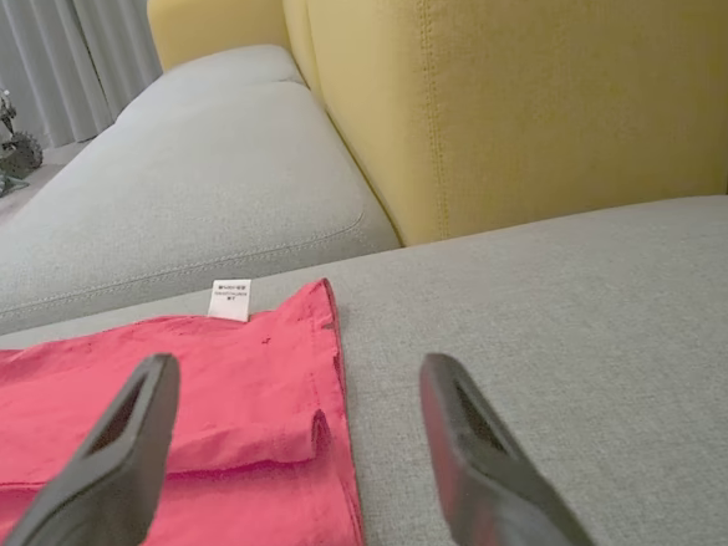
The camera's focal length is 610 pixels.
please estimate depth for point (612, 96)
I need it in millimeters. 580 millimeters.
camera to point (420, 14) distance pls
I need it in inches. 21.9 inches.
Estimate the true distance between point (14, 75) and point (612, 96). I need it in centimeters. 364.6 centimeters.
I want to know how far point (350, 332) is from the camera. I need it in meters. 0.374 meters.
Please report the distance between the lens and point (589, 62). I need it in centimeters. 56.5 centimeters.
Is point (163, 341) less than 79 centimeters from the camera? Yes.
